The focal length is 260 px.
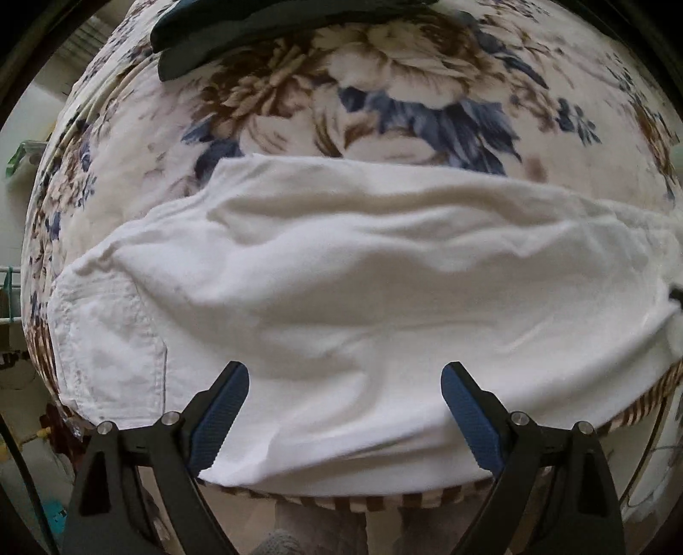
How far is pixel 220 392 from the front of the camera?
0.083m

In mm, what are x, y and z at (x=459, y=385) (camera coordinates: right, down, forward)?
(46, 38, 92)

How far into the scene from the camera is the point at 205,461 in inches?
2.51

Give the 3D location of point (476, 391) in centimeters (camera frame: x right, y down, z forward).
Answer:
(5.0, 3.8, 8.4)

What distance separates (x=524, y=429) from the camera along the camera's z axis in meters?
0.060

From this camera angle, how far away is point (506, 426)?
6.4 cm

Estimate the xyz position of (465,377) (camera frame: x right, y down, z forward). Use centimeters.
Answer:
(4.9, 3.5, 9.3)

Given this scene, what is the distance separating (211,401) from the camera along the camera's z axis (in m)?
0.078

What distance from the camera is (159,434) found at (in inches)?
2.27

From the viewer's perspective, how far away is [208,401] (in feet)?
0.256

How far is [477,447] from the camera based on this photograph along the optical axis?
0.236 ft

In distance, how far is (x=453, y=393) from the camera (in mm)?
96

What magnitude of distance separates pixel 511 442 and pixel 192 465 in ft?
0.319
